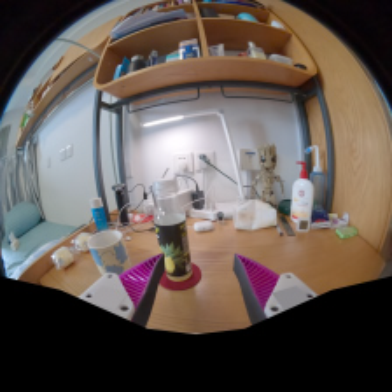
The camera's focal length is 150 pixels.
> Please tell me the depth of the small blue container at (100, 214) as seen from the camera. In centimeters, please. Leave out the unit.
43.4
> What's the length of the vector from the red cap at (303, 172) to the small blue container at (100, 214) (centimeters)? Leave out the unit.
67.0
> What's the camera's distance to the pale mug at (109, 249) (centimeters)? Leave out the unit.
23.7
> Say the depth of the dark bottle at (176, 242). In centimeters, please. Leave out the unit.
22.3
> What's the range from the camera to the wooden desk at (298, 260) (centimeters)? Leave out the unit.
25.5
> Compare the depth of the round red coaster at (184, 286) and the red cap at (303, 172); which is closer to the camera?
round red coaster
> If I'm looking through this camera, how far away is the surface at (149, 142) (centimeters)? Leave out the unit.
65.2
